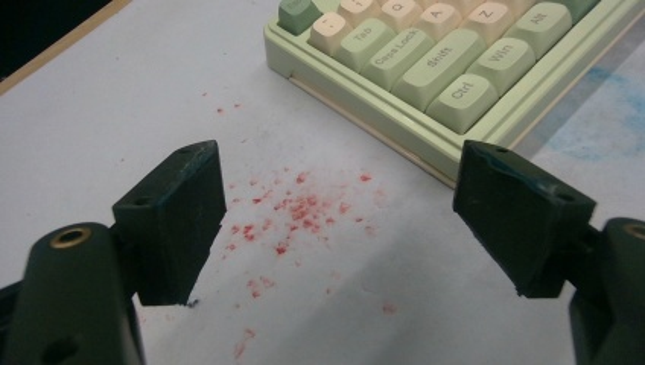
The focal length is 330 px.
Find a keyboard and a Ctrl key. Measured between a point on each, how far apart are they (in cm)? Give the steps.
Keyboard: at (444, 72), depth: about 13.2 cm
Ctrl key: at (466, 99), depth: about 12.4 cm
Gap across the image: about 1.4 cm
Depth gap = 13.2 - 12.4 = 0.8 cm
Total distance = sqrt(gap across the image^2 + depth gap^2) = sqrt(1.4^2 + 0.8^2) = 1.6 cm
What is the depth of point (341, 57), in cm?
15.6
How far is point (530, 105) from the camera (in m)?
0.125
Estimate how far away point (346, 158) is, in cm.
16.2
